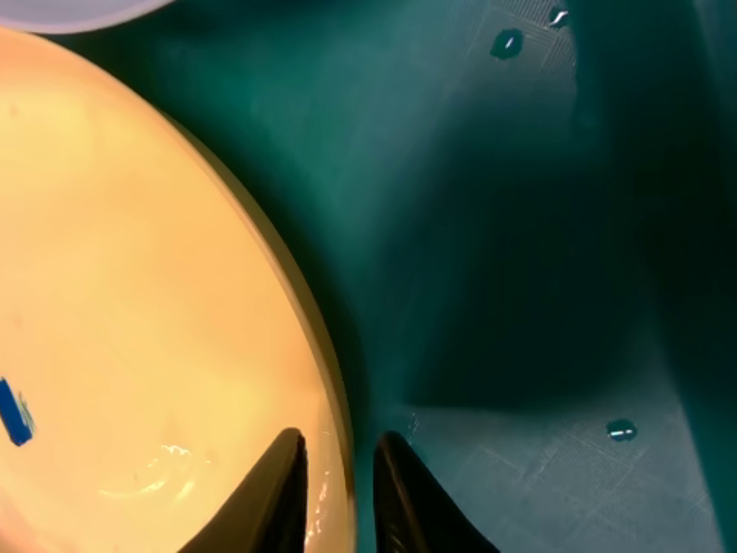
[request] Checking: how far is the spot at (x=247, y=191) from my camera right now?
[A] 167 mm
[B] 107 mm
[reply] B
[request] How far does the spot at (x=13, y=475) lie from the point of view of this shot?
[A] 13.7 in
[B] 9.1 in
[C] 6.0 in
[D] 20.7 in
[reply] C
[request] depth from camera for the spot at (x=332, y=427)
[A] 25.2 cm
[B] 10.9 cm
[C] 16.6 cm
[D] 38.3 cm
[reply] B
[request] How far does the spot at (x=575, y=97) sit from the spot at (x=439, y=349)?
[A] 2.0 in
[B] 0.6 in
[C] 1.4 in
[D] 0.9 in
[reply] A
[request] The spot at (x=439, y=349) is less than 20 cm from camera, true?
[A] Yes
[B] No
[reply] A
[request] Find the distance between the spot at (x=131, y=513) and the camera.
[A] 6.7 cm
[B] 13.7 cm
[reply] B
